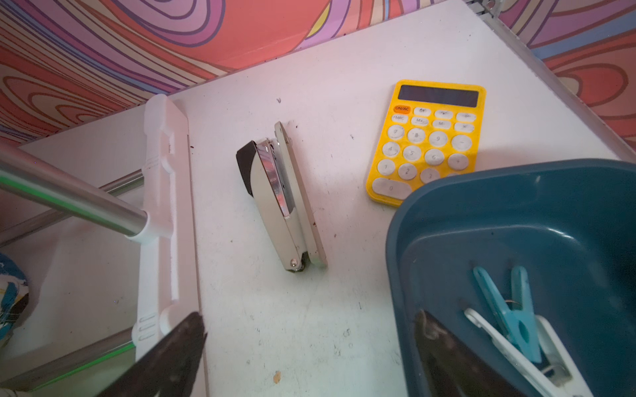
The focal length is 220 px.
Question: Which way would a fan aimed from the yellow calculator at (429, 137) at the stapler at (268, 166) push the air, right or left as seen by the camera?
Answer: Left

Question: If I tell you to grab whichever is farther left in the image, which do you take, the stapler at (268, 166) or the yellow calculator at (429, 137)?
Answer: The stapler

Question: If you pull the blue bin at (548, 217) toward the centre of the photo, on which side of it are you, left or right?
Answer: Left

Question: When adding a border on one side to centre the blue bin at (548, 217), which side is left without a border, right or left?
Answer: Left

